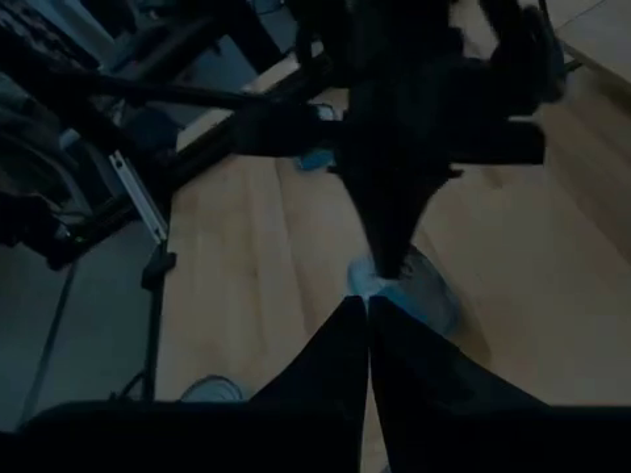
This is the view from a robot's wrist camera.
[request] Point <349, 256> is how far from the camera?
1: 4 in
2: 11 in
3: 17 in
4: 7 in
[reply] 3: 17 in
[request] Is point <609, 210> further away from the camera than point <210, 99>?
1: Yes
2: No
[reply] 2: No
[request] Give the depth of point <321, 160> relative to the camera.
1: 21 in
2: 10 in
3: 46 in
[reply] 1: 21 in
